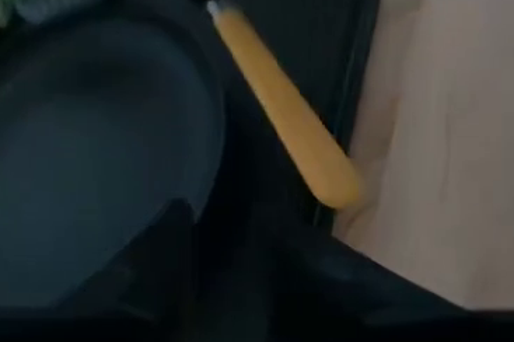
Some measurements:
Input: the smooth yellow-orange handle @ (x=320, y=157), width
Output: 0.6 inches
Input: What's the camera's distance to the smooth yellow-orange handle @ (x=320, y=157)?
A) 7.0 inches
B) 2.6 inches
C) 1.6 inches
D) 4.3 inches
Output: A) 7.0 inches
